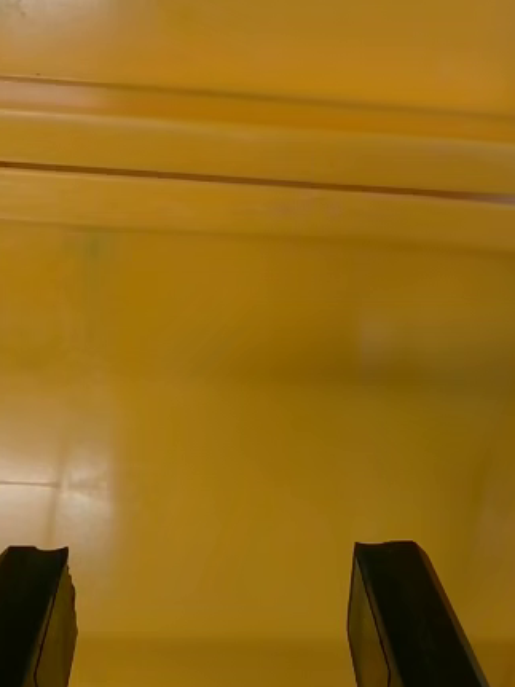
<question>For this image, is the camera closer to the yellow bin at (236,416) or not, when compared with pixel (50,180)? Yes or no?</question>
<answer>No</answer>
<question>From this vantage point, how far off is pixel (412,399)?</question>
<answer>28.5 centimeters</answer>
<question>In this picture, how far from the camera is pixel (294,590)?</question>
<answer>32.6 centimeters</answer>
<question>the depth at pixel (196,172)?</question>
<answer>17.1 centimeters</answer>
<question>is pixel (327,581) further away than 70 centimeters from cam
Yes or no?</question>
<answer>No</answer>
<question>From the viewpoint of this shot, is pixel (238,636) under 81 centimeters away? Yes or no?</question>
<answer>Yes</answer>
